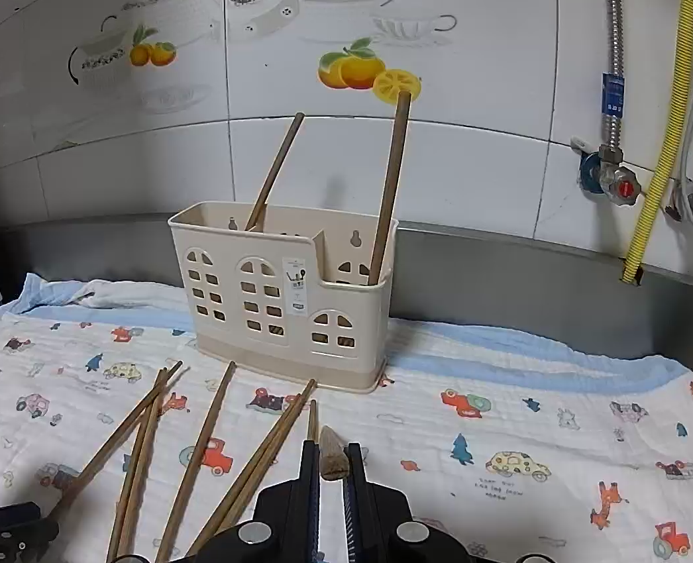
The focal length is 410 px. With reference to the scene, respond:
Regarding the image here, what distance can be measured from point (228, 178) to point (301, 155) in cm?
8.9

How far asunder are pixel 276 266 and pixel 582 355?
0.358 metres

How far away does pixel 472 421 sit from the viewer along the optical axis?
32.2 centimetres

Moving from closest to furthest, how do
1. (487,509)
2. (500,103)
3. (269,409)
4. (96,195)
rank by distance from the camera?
(487,509) < (269,409) < (500,103) < (96,195)

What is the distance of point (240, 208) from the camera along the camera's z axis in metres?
0.377

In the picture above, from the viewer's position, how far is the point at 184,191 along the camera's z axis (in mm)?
457

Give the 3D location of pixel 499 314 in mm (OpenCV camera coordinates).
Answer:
(169, 32, 427)

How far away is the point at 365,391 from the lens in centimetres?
35.4

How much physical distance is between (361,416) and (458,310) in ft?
0.573

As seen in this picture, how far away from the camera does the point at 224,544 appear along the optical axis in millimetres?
64

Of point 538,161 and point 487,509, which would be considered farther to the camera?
point 538,161

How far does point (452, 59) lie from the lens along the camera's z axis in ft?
1.136

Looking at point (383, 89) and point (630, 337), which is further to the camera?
point (630, 337)

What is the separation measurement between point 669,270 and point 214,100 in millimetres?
552

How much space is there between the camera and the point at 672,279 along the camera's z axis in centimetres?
36.2

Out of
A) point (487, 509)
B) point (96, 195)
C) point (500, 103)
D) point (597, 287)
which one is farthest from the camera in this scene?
point (96, 195)

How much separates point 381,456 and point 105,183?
0.474 metres

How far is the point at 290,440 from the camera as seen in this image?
0.301m

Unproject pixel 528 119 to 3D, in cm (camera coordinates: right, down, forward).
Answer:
(17.9, -16.8, 35.7)

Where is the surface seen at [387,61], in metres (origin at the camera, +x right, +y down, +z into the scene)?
(0.041, -0.219, 0.359)

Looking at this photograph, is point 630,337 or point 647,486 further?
point 630,337

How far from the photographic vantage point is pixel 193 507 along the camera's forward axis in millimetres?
239

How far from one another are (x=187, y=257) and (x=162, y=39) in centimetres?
27.0
